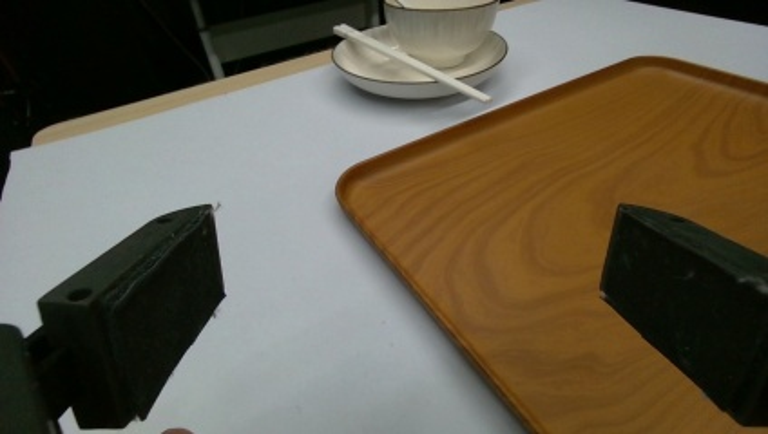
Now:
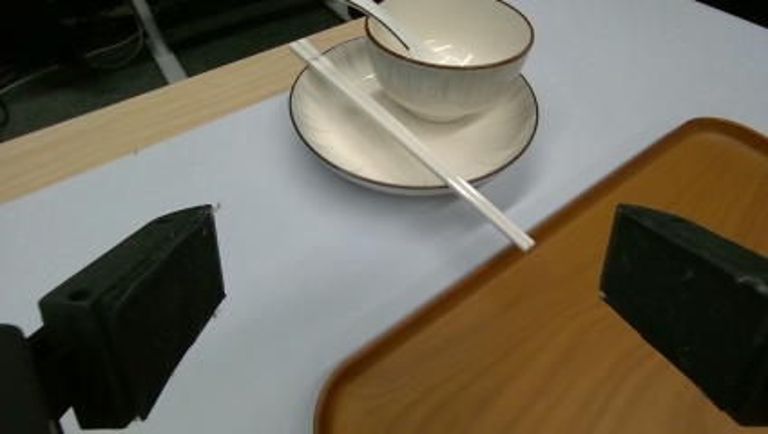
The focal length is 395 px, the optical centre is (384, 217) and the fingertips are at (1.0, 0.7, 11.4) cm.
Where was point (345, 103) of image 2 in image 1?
[371, 63]
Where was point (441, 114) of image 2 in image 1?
[441, 57]
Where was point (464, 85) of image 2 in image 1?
[448, 25]
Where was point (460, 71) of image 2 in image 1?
[443, 13]
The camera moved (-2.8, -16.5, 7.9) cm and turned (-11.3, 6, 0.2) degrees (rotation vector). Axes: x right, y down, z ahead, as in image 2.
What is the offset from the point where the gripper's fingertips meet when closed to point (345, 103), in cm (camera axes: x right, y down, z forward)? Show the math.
In image 1: (371, 63)
Lens distortion: small
Without the rotation = (371, 63) rotated by (11.3, -6, -0.2) degrees = (325, -38)
Shift in y = -38 - 103 = -141 px
Pixels from centre = -38 - 217 = -255 px
Depth = (focal length × move down - pixels from centre × move ahead) / shift = (395 × (-16.5) - (-255) × 7.9) / (-141) = (-6517.5 - (-2014.5)) / (-141) = -4503 / (-141) = 31.9 cm
Right of the camera = (x - centre x) × depth / focal length = (345 - 384) × 31.9 / 395 = -3.1 cm
Down from the camera = (y - centre y) × depth / focal length = (103 - 217) × 31.9 / 395 = -9.2 cm
From the fingertips = (right, down, depth) - fingertips = (-3.1, -9.2, 31.9) - (1.0, 0.7, 11.4) = (-4.1, -9.9, 20.5) cm
Between the fingers? no
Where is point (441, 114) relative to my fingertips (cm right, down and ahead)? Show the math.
In image 1: (441, 57)
Lens distortion: small
Without the rotation = (441, 57) rotated by (11.3, -6, -0.2) degrees = (402, -41)
Shift in y = -41 - 114 = -155 px
Pixels from centre = -41 - 217 = -258 px
Depth = (focal length × move down - pixels from centre × move ahead) / shift = (395 × (-16.5) - (-258) × 7.9) / (-155) = (-6517.5 - (-2038.2)) / (-155) = -4479.3 / (-155) = 28.9 cm
Right of the camera = (x - centre x) × depth / focal length = (441 - 384) × 28.9 / 395 = 4.2 cm
Down from the camera = (y - centre y) × depth / focal length = (114 - 217) × 28.9 / 395 = -7.5 cm
From the fingertips = (right, down, depth) - fingertips = (4.2, -7.5, 28.9) - (1.0, 0.7, 11.4) = (3.2, -8.2, 17.5) cm
Between the fingers? no
